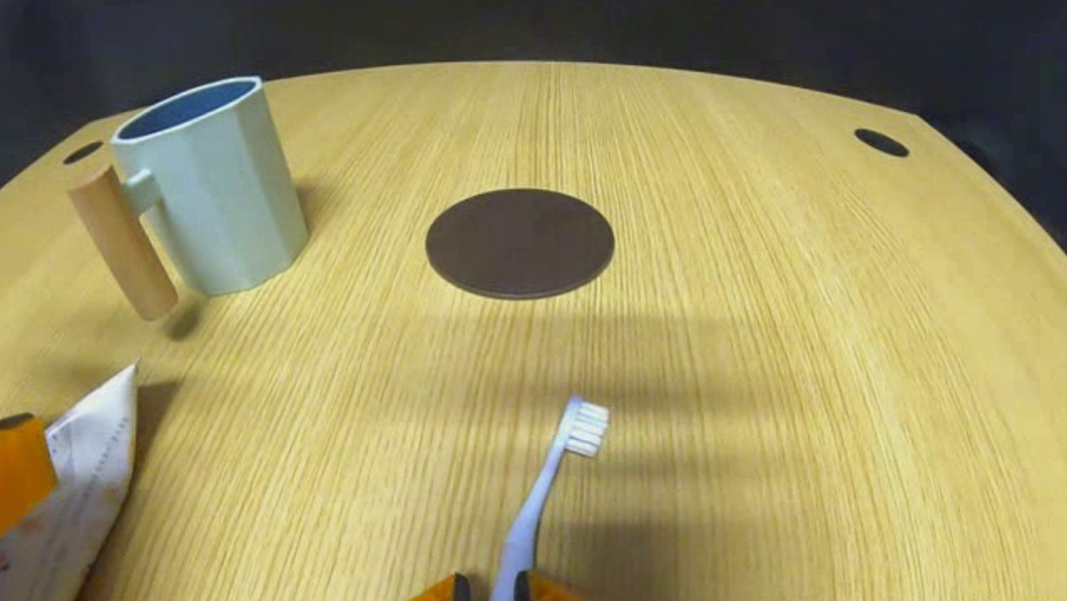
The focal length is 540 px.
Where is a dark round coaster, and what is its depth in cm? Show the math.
Position in the image: (519, 243)
Endpoints: (427, 244), (612, 244)
Apparent size = 612 − 427 = 185 px
Actual size ≈ 8.7 cm
Distance = focal length × actual size ÷ apparent size = 540 × 8.7 ÷ 185 = 25.4 cm
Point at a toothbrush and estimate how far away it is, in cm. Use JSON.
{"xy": [579, 436], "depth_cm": 17.2}
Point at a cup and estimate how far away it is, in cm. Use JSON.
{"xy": [199, 151], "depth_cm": 17.3}
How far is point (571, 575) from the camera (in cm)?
14.1
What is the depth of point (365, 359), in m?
0.202
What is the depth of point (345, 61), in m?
0.492
